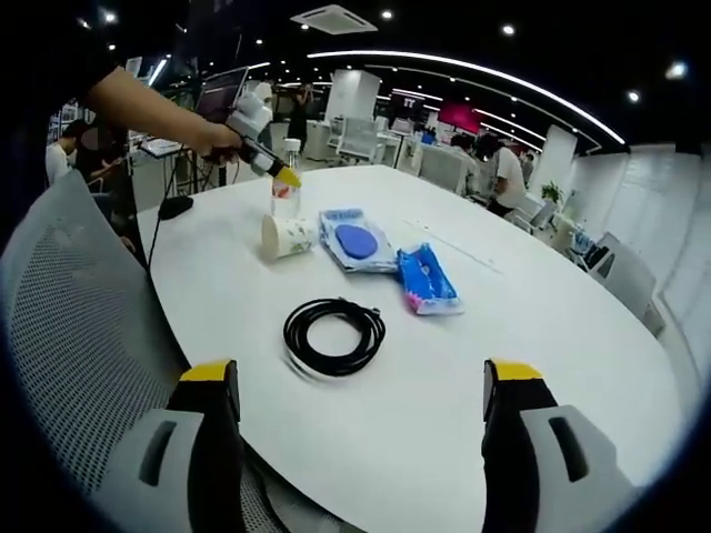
Q1. Is the paper cup narrow enough for the jaws at an opening of 10 cm? (yes/no)
A1. Yes.

Q2. In the picture, would the paper cup be moved right or left to get to the black mouse?
A2. Left.

Q3. right or left: where does the black mouse have to go to get to the bottle?
A3. Right.

